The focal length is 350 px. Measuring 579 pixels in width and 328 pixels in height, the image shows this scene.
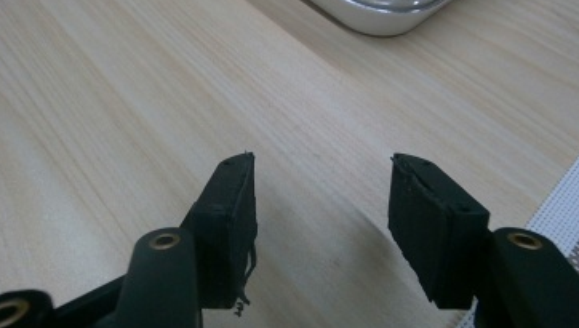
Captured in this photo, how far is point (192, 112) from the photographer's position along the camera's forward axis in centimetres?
13.8

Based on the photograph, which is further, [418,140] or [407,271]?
[418,140]

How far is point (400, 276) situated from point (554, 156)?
8.1cm

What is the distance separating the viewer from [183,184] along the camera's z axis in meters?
0.123

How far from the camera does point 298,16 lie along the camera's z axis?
0.553ft

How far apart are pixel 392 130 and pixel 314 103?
3.3cm

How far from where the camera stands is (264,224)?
117mm

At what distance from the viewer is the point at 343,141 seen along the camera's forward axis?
13.4cm

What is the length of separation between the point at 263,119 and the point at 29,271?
0.091 meters

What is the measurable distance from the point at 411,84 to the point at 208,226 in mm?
116

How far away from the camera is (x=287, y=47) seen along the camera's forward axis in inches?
6.22

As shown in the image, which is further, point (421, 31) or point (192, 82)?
point (421, 31)

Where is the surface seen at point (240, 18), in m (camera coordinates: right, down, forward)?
(-0.024, -0.071, 0.167)

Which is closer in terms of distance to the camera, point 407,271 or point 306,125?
point 407,271

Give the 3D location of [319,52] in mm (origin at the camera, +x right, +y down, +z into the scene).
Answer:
(14, -51, 157)

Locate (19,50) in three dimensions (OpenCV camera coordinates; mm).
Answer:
(-118, -50, 151)

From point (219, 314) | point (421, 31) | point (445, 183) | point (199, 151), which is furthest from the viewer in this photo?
point (421, 31)

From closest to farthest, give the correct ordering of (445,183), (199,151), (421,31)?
(445,183)
(199,151)
(421,31)

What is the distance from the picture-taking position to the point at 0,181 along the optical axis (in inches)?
4.76

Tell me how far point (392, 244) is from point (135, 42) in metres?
0.139

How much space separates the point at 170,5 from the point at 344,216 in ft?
0.439

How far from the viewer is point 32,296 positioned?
2.19 inches

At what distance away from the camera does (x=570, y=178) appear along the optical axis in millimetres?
126
